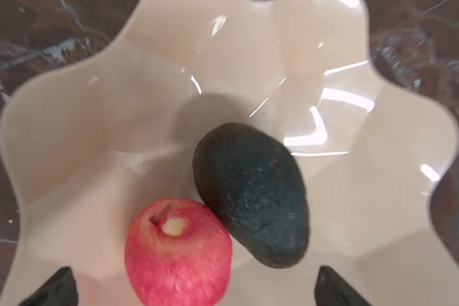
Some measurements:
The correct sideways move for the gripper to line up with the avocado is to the right.
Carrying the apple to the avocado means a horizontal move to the right in the frame.
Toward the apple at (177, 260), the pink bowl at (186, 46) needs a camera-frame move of 0 cm to the left, 10 cm down and 4 cm back.
